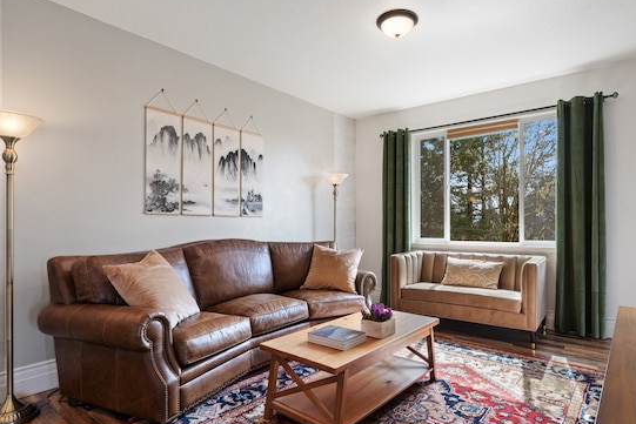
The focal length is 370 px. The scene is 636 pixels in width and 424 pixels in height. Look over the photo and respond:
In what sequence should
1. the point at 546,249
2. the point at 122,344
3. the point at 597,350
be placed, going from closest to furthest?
the point at 122,344, the point at 597,350, the point at 546,249

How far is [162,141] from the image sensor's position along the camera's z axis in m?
3.23

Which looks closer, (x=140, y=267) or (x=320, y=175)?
(x=140, y=267)

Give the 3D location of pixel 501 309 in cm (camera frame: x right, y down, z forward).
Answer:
(169, 90, 327)

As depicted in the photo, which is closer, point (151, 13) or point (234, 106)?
point (151, 13)

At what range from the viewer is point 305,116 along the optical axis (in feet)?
15.2

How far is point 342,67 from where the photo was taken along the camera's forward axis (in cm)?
362

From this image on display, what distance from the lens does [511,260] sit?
3.68 metres

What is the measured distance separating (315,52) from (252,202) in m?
1.64

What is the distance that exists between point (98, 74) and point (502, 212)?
13.6 ft

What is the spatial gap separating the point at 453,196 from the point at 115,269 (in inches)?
147

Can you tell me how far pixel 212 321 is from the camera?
2.38m

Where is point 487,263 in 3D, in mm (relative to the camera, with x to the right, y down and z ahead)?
(1769, 539, 3723)

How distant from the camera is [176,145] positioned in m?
3.32

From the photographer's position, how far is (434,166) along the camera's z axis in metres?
4.75

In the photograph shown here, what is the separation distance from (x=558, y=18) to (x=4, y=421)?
4.38m

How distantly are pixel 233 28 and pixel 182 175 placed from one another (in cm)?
131

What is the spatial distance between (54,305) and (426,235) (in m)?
3.92

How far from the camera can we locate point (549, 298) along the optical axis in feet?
12.2

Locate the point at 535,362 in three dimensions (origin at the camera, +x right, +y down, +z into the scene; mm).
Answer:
(1728, 1194, 2803)

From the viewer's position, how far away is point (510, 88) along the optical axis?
4023 mm

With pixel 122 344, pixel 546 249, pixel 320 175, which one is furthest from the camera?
pixel 320 175

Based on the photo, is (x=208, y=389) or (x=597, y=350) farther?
(x=597, y=350)
